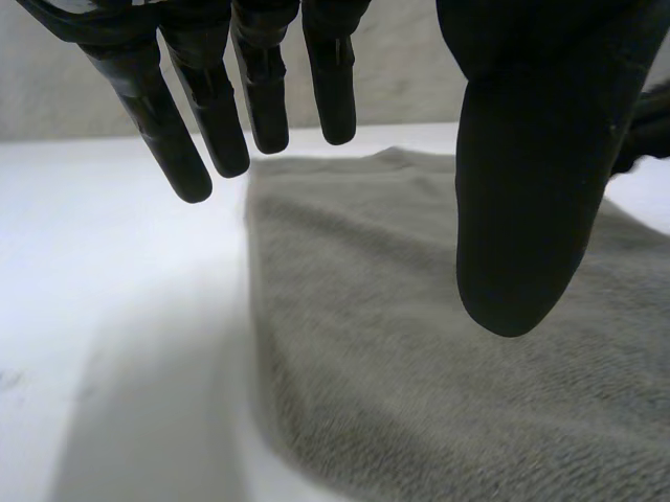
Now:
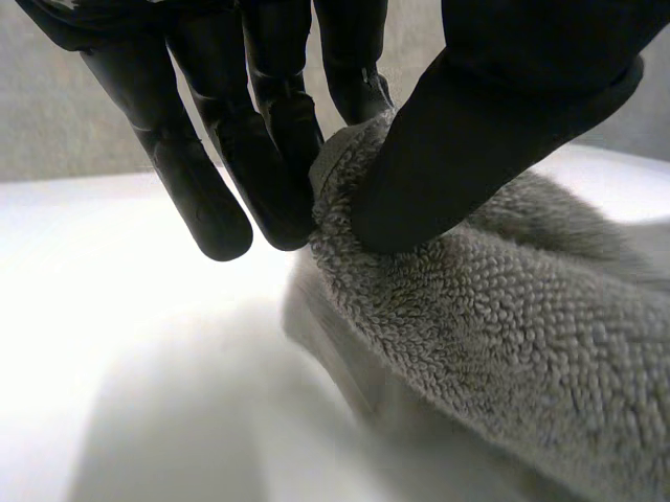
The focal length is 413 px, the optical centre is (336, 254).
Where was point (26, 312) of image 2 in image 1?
[87, 252]
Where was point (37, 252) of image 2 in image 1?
[80, 204]
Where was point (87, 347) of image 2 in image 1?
[148, 280]
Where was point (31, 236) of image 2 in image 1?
[71, 191]
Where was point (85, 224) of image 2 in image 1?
[117, 181]
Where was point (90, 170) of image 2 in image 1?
[109, 132]
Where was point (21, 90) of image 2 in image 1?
[44, 51]
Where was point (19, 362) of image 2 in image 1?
[94, 290]
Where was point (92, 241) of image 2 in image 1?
[128, 196]
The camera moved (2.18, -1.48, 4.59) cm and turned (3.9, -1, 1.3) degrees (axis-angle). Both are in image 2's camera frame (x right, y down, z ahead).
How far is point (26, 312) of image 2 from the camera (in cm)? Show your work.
Match in image 1: (87, 252)
Lens distortion: small
Corrected for the turn = (87, 252) rotated by (-3.9, 1, -1.3) degrees = (96, 286)
Parallax in x = 96 − 26 = 70 px
Pixels from centre = 96 − 336 = -240 px
Depth = (focal length × move right − pixels from centre × move ahead) / parallax = (413 × 2.18 − (-240) × 4.59) / 70 = (900.34 − (-1101.6)) / 70 = 2001.94 / 70 = 28.6 cm
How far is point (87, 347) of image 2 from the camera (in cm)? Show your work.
Match in image 1: (148, 280)
Lens distortion: small
Corrected for the turn = (148, 280) rotated by (-3.9, 1, -1.3) degrees = (156, 312)
Parallax in x = 156 − 87 = 69 px
Pixels from centre = 156 − 336 = -180 px
Depth = (focal length × move right − pixels from centre × move ahead) / parallax = (413 × 2.18 − (-180) × 4.59) / 69 = (900.34 − (-826.2)) / 69 = 1726.54 / 69 = 25.0 cm
